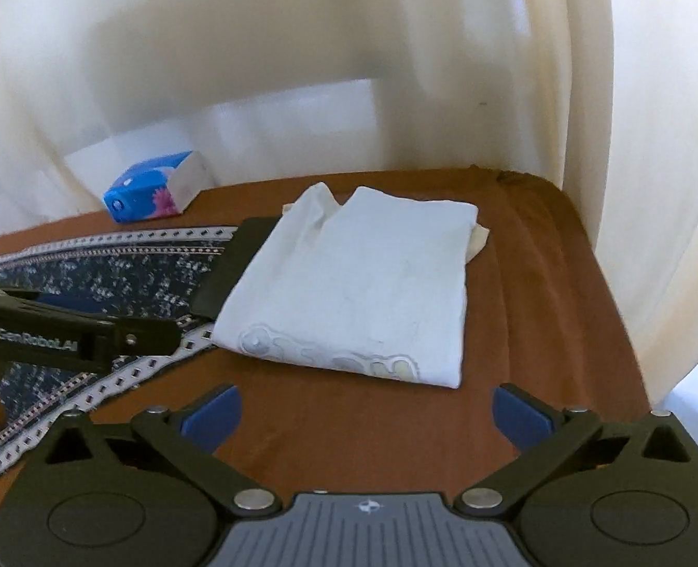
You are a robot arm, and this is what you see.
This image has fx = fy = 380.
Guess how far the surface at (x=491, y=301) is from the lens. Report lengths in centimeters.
Roughly 30.0 centimeters.
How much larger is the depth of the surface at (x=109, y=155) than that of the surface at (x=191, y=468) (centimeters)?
Roughly 44.9 centimeters.
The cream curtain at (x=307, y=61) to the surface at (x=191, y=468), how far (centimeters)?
Roughly 44.6 centimeters.
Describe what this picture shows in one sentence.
A black gripper with blue finger pads faces a folded white cloth lying on a brown cloth-covered surface, with a patterned dark cloth and a blue and white box to the left and pale curtains behind.
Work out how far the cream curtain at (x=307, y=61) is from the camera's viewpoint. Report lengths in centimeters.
Roughly 39.6 centimeters.
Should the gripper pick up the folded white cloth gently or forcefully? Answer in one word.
Gently
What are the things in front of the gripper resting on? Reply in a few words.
A brown cloth-covered surface
